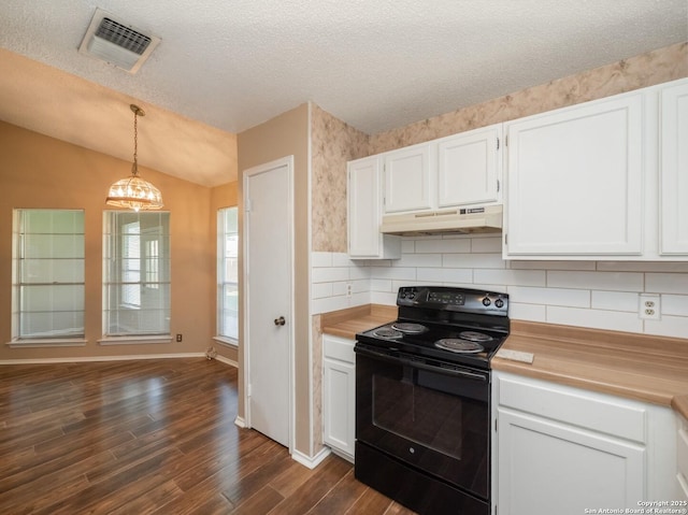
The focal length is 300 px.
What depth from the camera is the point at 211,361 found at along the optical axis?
13.3ft

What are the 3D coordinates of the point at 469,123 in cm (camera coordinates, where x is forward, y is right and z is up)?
(204, 86, 92)

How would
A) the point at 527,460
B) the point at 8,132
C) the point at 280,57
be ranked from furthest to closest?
1. the point at 8,132
2. the point at 280,57
3. the point at 527,460

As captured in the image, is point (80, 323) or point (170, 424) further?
point (80, 323)

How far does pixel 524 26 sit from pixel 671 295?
145 cm

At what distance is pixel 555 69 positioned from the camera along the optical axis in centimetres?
164

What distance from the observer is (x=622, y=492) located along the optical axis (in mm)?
1128

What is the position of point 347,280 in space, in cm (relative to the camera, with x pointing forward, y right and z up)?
(229, 3, -17)

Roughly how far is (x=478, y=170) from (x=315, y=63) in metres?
1.08

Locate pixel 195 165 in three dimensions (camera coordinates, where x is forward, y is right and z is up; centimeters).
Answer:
(373, -186, 116)

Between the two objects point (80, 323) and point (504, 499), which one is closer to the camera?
point (504, 499)

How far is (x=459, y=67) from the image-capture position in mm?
1641

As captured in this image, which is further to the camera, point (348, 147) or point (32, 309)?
point (32, 309)

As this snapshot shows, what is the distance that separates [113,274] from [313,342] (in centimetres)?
380

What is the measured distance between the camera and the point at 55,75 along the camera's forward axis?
2469 mm

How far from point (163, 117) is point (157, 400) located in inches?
107

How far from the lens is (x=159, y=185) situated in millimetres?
4215

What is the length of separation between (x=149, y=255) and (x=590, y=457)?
16.3 ft

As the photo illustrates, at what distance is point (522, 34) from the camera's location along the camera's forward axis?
4.63 feet

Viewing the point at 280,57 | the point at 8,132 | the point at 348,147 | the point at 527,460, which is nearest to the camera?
the point at 527,460

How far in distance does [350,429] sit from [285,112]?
219 centimetres

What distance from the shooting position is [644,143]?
1.27 m

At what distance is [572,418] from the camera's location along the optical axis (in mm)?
1209
